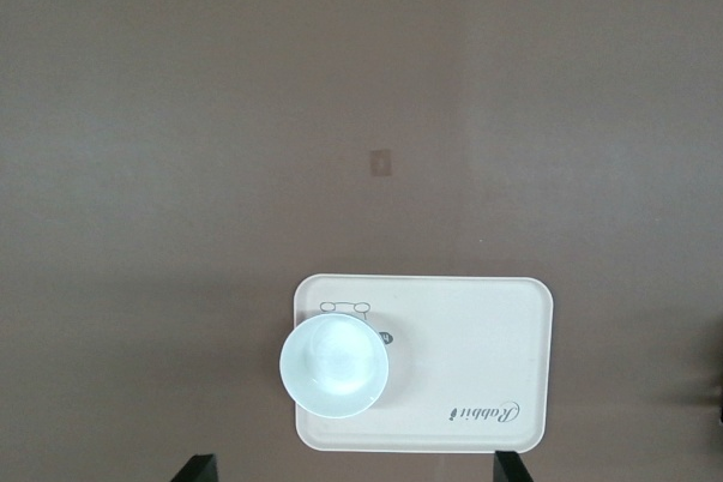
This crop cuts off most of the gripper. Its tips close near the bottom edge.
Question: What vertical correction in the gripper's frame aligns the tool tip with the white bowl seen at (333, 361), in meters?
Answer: 0.062m down

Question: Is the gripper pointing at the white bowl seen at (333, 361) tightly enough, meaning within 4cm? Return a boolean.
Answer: False

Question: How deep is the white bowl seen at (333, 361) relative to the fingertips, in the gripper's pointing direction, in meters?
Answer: About 0.384m

